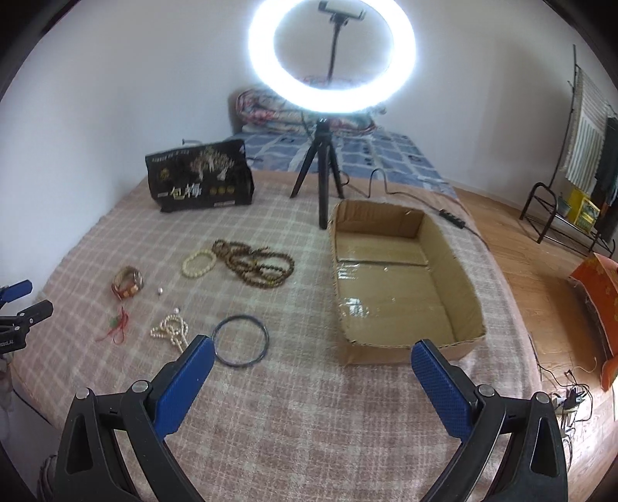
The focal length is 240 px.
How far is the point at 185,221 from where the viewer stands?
444mm

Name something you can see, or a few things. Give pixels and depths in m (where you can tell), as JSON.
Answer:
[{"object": "orange bag", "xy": [599, 300]}, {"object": "tripod", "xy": [323, 138], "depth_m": 0.388}, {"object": "open cardboard box", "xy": [401, 277], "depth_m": 0.343}, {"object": "clothes rack", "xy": [545, 229]}, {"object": "bangle", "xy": [240, 340]}]

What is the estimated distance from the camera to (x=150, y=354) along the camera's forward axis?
23.8 cm

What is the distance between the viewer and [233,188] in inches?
18.02

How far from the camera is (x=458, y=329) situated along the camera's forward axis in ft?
0.851

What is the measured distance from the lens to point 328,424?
0.656 ft

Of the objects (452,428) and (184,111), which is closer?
(452,428)

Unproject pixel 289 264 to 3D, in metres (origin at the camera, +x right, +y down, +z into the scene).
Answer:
(-0.032, -0.006, 0.363)

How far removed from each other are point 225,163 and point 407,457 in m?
0.549

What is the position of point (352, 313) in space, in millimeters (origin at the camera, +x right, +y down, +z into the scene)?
(52, 57, 293)

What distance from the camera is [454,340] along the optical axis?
0.260 metres

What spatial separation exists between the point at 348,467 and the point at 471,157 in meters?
1.985

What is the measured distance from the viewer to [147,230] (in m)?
0.419

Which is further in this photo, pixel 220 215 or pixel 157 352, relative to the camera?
pixel 220 215

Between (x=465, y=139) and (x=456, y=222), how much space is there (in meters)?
1.422

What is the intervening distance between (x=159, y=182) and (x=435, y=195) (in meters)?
0.718

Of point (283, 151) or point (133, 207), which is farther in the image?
point (283, 151)

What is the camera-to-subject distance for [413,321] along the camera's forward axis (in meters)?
0.283
